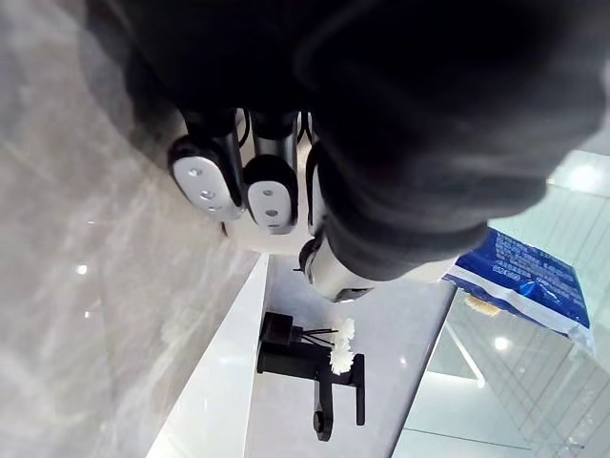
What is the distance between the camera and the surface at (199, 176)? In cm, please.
9.1cm
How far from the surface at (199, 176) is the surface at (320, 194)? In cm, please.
4.2cm
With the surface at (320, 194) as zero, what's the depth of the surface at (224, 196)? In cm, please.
2.8cm
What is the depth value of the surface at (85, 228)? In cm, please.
7.0cm
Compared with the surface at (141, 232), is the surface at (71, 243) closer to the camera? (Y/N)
Y
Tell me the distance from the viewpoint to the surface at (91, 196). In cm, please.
7.1cm
